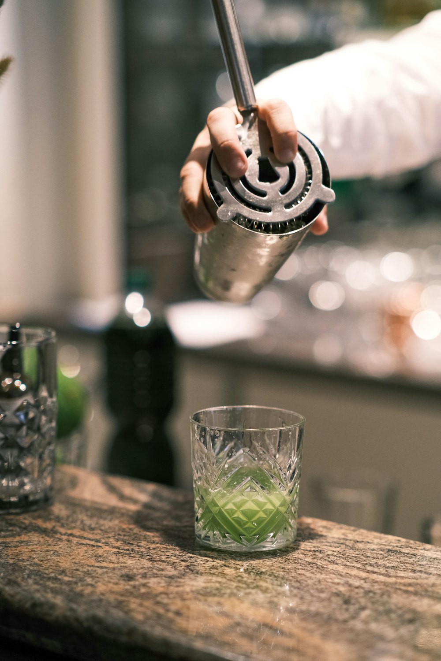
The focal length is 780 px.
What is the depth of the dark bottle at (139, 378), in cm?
118.5
